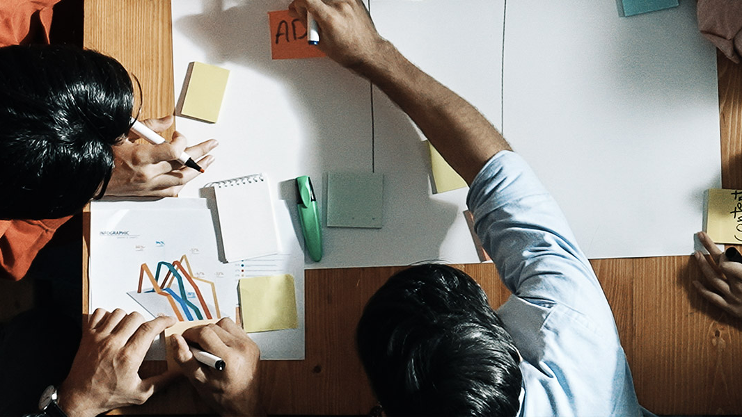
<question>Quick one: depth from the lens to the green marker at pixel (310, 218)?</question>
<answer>4.5 feet.</answer>
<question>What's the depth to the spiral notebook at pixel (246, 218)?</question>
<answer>4.5 feet.</answer>
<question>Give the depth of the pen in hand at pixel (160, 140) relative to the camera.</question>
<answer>4.4 feet.</answer>
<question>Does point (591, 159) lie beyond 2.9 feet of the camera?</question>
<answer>Yep.</answer>
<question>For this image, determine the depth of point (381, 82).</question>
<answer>4.4 feet.</answer>
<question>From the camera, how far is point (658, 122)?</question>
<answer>4.5 feet.</answer>
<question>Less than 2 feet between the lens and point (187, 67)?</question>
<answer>Nope.</answer>
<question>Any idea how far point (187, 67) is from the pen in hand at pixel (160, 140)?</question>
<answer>0.4 feet.</answer>
